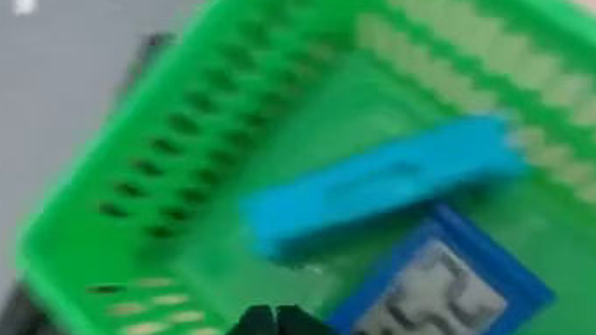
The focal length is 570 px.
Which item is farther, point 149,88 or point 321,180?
point 321,180

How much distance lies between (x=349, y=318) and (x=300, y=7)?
75 millimetres

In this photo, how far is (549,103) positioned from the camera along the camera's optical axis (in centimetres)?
13.3

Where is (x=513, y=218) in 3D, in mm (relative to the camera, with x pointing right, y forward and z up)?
(54, 153, -14)

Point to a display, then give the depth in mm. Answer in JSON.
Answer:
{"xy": [440, 304], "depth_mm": 138}

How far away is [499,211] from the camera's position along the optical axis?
154 mm

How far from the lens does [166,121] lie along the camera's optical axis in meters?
0.12

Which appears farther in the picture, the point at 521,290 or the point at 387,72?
the point at 387,72

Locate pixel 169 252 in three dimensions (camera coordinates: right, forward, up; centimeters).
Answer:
(-3.7, 15.8, -2.4)

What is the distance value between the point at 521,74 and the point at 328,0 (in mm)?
46

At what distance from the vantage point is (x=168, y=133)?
126mm

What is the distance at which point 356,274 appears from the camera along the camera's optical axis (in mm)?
155

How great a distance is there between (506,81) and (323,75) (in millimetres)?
48

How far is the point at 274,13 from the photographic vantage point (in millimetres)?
131

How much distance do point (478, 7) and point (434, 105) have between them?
0.04 m

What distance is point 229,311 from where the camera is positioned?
0.16 m

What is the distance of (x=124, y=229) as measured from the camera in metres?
0.14

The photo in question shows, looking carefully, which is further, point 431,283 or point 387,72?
point 387,72
